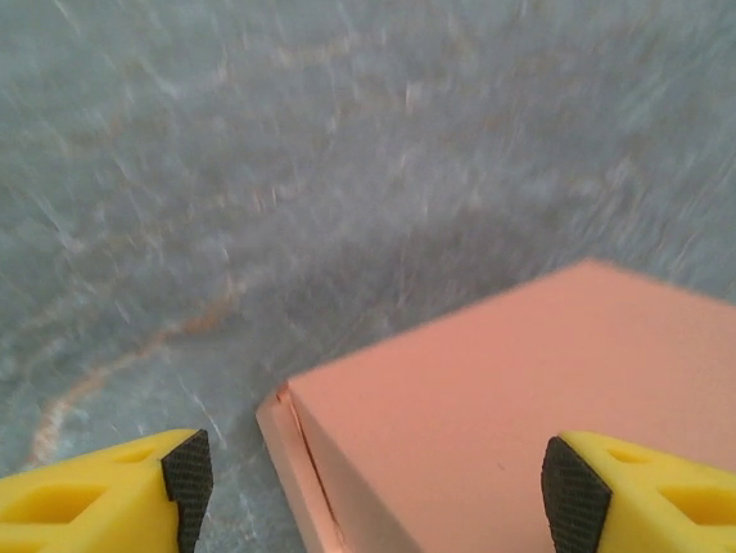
1. Can you tell if the surface at (183, 66) is more than 50 cm away from the camera? Return a boolean.
False
2. Which is closest to the camera between the surface at (188, 386) and the surface at (685, 278)?
The surface at (188, 386).
3. is the camera less than 30 cm away from the surface at (236, 297)
Return a boolean.
True
4. Measure the surface at (188, 386) to the surface at (236, 297), straight line. (in cm)
About 3.8 cm.
5. So is the surface at (527, 306) further from the camera than 10 cm, would you say? Return a boolean.
True
6. How much distance lies between the surface at (48, 32) and the surface at (685, 278), point to point (cm)?
About 34.6 cm.
7. Please report the distance between the lens and the surface at (48, 32). (in cm)
About 20.8 cm.
